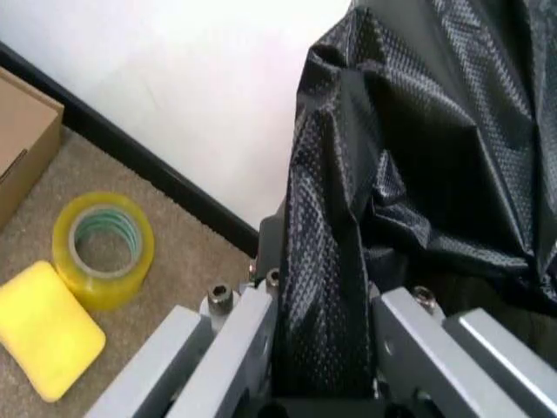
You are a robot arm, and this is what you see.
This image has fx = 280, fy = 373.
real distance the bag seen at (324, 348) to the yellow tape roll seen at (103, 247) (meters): 0.42
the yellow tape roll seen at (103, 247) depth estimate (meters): 0.40
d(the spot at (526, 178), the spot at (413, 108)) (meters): 0.04
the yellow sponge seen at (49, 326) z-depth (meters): 0.32
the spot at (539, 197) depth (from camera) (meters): 0.10
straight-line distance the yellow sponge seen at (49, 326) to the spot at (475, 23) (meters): 0.42
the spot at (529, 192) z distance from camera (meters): 0.10
